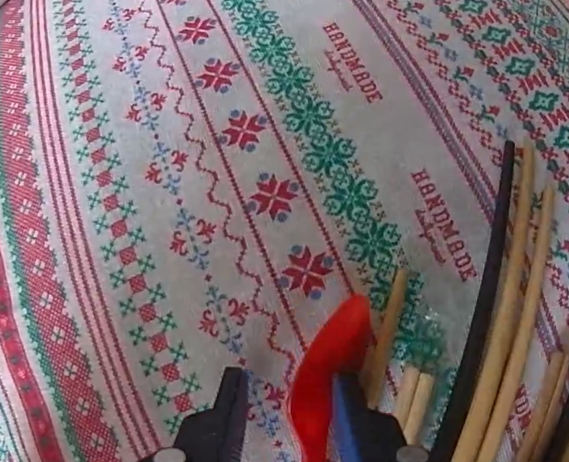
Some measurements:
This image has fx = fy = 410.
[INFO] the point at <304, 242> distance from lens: 13.3 centimeters.
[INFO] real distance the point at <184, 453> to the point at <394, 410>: 6.9 centimeters.
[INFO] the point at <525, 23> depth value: 14.3 centimeters.
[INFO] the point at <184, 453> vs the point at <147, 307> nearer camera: The point at <184, 453>.
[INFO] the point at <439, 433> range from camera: 11.0 centimeters.
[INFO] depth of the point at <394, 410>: 11.5 centimeters.
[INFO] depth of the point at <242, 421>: 9.8 centimeters.
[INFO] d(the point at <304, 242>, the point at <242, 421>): 6.0 centimeters.
